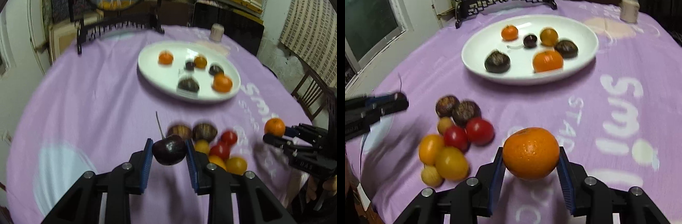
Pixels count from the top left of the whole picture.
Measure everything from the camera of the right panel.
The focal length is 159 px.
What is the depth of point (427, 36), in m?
1.10
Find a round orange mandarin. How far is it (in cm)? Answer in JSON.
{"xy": [531, 153], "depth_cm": 9.8}
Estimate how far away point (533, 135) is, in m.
0.11
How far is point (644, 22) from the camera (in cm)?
40.0
